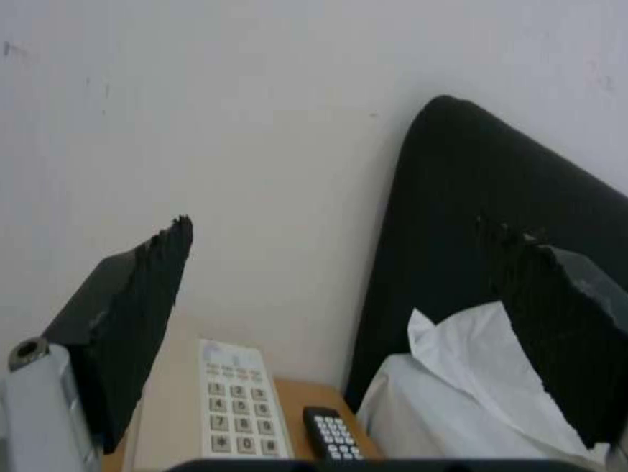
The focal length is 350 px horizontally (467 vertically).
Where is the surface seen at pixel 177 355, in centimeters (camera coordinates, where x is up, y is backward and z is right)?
(-9.3, -36.2, -14.2)

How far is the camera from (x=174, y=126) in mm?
473

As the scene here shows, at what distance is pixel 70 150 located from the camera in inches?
16.95

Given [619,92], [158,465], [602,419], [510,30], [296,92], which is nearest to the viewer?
[602,419]

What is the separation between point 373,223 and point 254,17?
1.009ft

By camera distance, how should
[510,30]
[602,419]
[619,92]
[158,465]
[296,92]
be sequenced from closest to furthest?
[602,419] < [158,465] < [296,92] < [510,30] < [619,92]

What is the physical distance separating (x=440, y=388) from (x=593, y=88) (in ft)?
2.154

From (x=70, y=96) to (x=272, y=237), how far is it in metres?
0.295

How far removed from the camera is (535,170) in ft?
2.083

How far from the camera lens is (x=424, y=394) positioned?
0.486 meters

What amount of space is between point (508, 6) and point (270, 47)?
474 millimetres

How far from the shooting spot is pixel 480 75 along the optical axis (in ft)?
2.156

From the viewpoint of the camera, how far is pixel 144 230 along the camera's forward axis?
474 millimetres

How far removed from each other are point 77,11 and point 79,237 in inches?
8.19

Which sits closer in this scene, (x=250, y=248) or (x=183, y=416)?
(x=183, y=416)

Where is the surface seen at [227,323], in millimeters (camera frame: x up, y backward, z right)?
(-99, -533, -132)

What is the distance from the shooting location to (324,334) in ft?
1.967

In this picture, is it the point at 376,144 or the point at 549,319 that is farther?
the point at 376,144

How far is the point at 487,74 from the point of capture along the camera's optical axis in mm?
664

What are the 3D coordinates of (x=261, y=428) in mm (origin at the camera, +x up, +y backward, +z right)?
(-144, -350, -52)

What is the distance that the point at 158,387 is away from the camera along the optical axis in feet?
1.035

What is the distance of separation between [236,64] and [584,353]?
0.488 m

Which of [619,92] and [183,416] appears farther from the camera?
[619,92]
